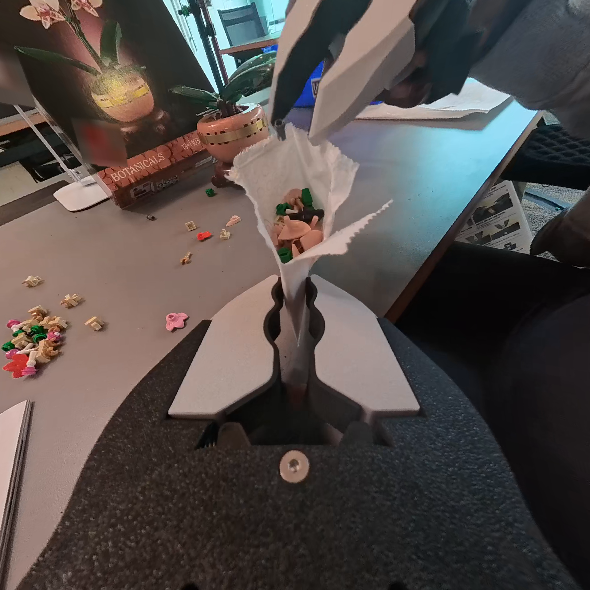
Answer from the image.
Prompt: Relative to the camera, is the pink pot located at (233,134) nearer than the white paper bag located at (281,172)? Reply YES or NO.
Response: NO.

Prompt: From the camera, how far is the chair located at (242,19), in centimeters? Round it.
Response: 248 centimeters.

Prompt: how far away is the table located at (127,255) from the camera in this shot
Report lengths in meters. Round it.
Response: 0.25 meters.

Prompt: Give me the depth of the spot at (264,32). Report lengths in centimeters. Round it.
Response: 267 centimeters.

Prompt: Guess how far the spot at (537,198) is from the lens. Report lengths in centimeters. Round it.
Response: 114 centimeters.

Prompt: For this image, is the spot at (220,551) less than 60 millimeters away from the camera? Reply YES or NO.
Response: YES.

